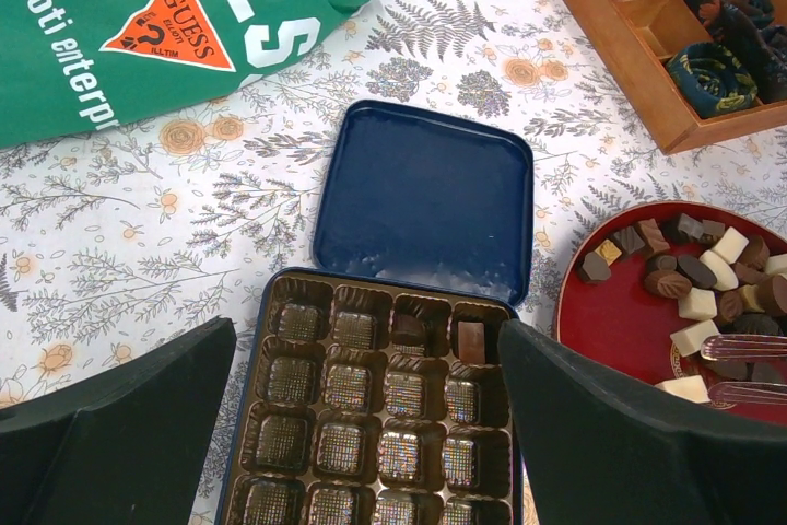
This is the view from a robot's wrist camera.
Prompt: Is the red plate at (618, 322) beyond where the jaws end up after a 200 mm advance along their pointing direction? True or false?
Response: False.

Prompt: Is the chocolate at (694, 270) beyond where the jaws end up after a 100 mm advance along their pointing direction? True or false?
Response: True.

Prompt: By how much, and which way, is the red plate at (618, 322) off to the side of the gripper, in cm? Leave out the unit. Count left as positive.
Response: -21.4

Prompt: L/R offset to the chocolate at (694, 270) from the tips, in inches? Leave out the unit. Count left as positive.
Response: -11.3

